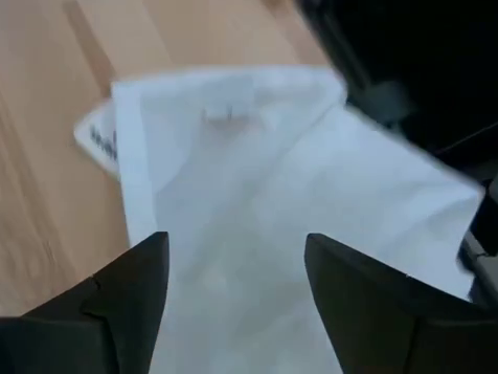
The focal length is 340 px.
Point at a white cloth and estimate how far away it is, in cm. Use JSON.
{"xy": [272, 206], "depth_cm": 15.3}
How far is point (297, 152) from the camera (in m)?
0.16
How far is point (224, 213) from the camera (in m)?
0.15
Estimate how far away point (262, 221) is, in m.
0.15
